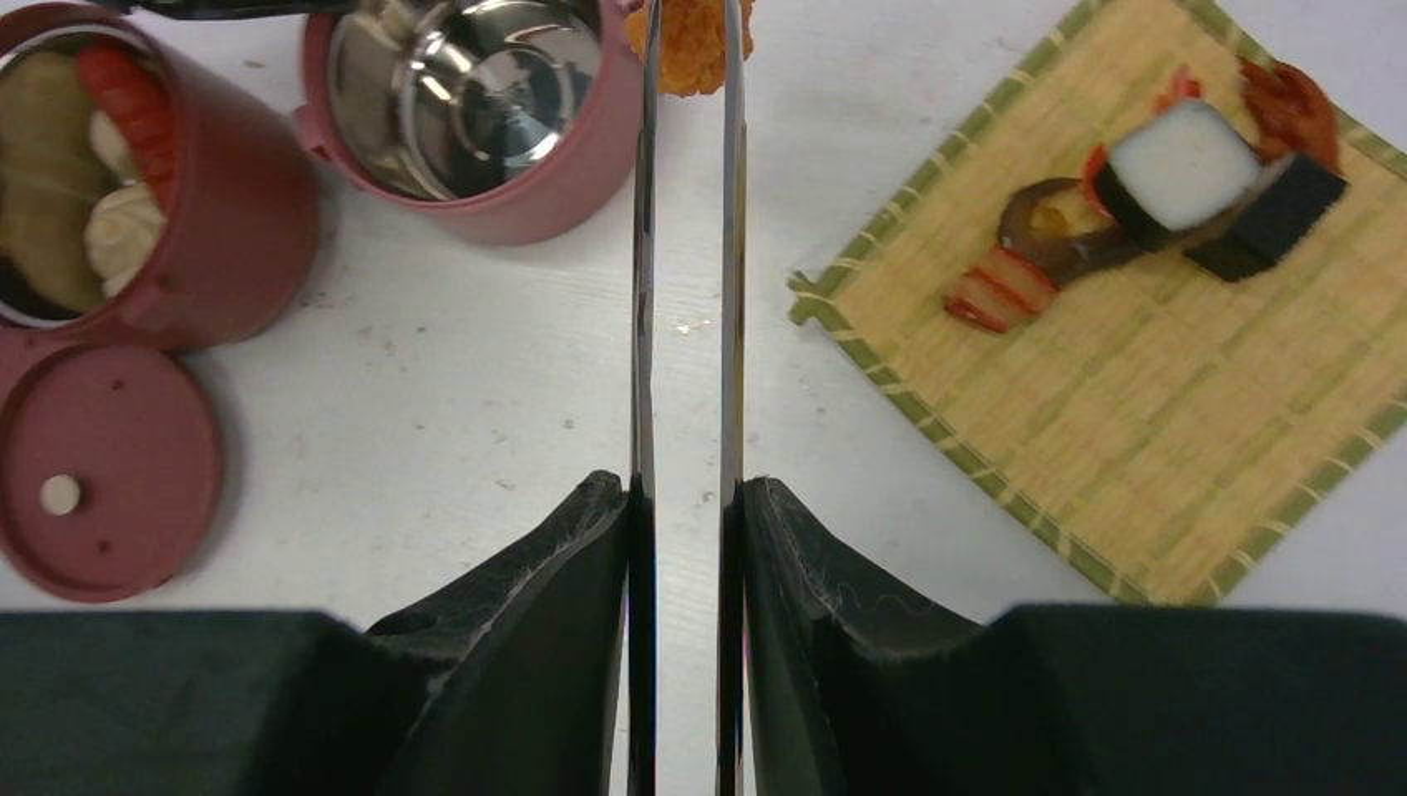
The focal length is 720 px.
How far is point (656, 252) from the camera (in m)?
0.352
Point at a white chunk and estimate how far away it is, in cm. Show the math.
Location: (1185, 165)
Edge pixels: (1137, 203), (1234, 130)
Size in pixels = sqrt((1234 - 1137)**2 + (203 - 130)**2) = 121 px
Real size ~ 4.3 cm
Depth = focal length * real size / size in pixels = 720 * 4.3 / 121 = 25.6 cm
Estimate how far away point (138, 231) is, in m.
0.361
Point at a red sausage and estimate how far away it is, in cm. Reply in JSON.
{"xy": [130, 95], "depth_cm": 31.2}
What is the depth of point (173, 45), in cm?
40.9
